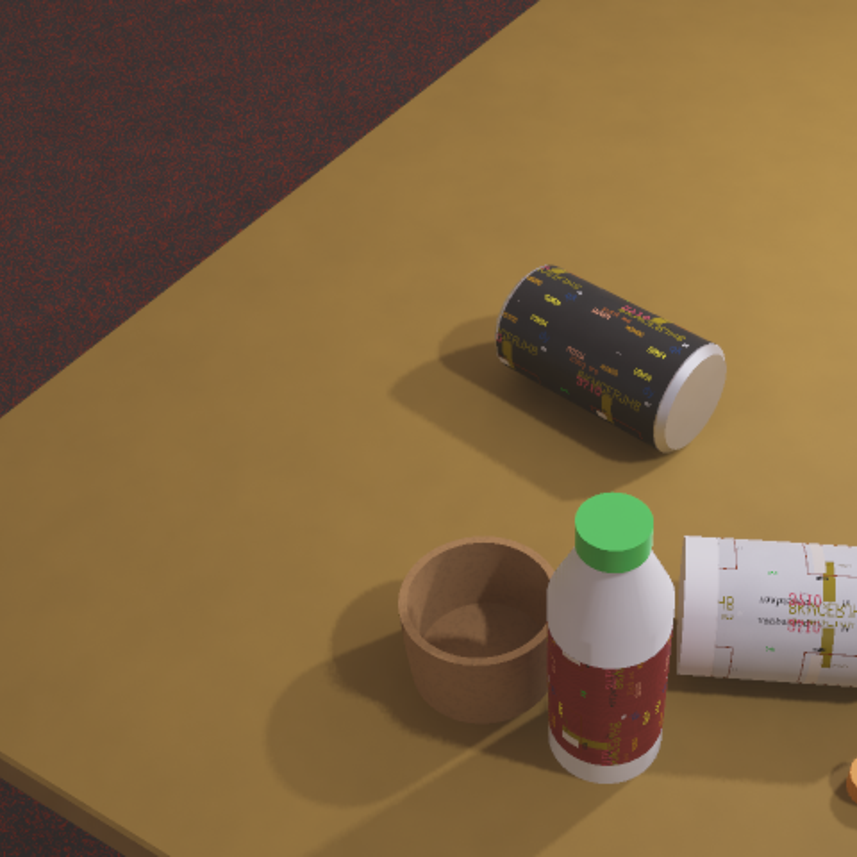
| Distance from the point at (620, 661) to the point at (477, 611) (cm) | 14 |
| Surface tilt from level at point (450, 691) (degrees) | 87 |
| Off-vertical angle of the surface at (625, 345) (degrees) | 64 |
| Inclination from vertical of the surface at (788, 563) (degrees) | 85 |
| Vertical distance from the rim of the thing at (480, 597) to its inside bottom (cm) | 4 |
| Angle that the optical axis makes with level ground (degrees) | 43 |
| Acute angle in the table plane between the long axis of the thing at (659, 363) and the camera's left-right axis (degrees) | 44 |
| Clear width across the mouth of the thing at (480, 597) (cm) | 7 |
